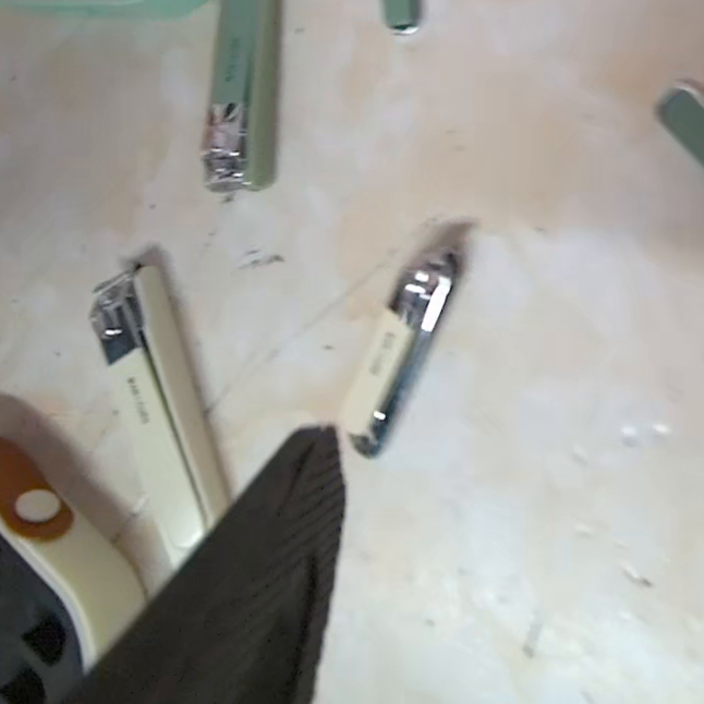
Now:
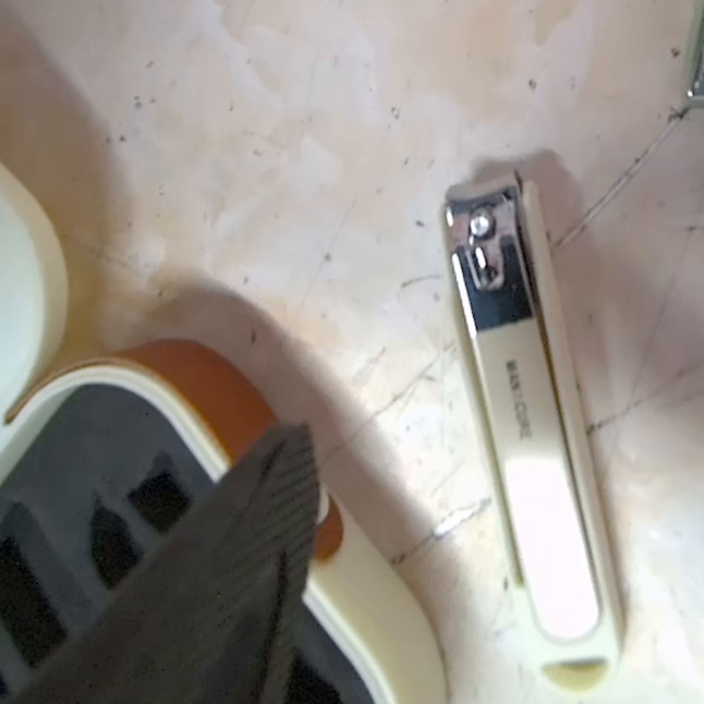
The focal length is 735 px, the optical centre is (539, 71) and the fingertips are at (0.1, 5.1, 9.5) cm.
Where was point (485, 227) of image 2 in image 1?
[106, 300]
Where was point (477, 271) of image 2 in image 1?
[103, 328]
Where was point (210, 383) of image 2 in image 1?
out of view
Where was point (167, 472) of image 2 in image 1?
out of view
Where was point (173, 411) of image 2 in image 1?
out of view
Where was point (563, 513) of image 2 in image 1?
[177, 468]
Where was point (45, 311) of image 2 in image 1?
out of view
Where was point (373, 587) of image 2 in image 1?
[86, 552]
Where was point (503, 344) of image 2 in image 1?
[124, 369]
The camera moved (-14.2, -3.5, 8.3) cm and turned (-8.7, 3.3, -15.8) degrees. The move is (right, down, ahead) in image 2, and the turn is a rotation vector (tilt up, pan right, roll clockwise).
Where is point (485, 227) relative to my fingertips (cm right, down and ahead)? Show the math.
Match in image 1: (106, 300)
Lens distortion: small
Without the rotation = (106, 300) rotated by (8.7, -3.3, 15.8) degrees = (26, 58)
Parallax in x = 26 - 485 = -459 px
Pixels from centre = 26 - 539 = -513 px
Depth = (focal length * move right - pixels from centre * move ahead) / parallax = (735 * (-14.2) - (-513) * 8.3) / (-459) = (-10437 - (-4257.9)) / (-459) = -6179.1 / (-459) = 13.5 cm
Right of the camera: about -1.0 cm
Down from the camera: about 2.6 cm
From the fingertips = (right, down, depth) - fingertips = (-1.0, 2.6, 13.5) - (0.1, 5.1, 9.5) = (-1.1, -2.5, 4.0) cm
Between the fingers? no
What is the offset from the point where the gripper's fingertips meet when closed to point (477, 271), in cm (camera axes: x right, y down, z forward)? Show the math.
Match in image 1: (103, 328)
Lens distortion: small
Without the rotation = (103, 328) rotated by (8.7, -3.3, 15.8) degrees = (18, 84)
Parallax in x = 18 - 477 = -459 px
Pixels from centre = 18 - 539 = -521 px
Depth = (focal length * move right - pixels from centre * move ahead) / parallax = (735 * (-14.2) - (-521) * 8.3) / (-459) = (-10437 - (-4324.3)) / (-459) = -6112.7 / (-459) = 13.3 cm
Right of the camera: about -1.1 cm
Down from the camera: about 3.4 cm
From the fingertips = (right, down, depth) - fingertips = (-1.1, 3.4, 13.3) - (0.1, 5.1, 9.5) = (-1.2, -1.7, 3.8) cm
Between the fingers? no
